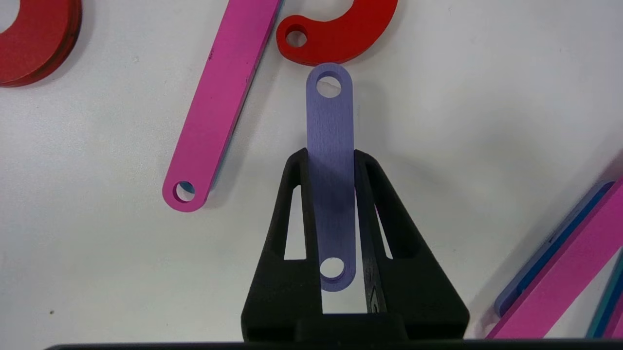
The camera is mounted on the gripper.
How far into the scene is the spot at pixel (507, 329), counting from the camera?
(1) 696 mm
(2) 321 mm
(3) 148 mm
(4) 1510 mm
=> (3) 148 mm
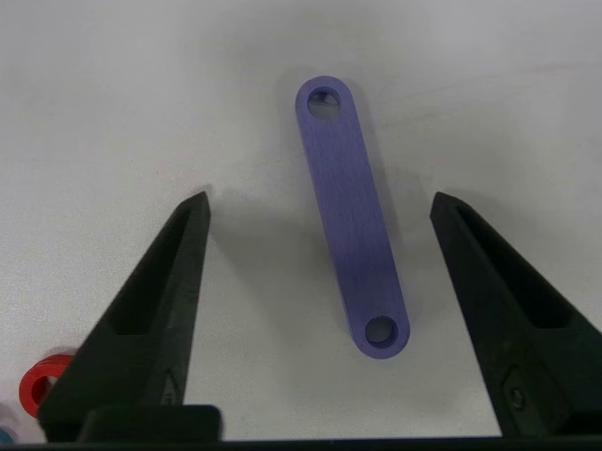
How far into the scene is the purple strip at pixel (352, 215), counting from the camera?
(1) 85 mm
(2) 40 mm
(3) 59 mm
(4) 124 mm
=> (4) 124 mm
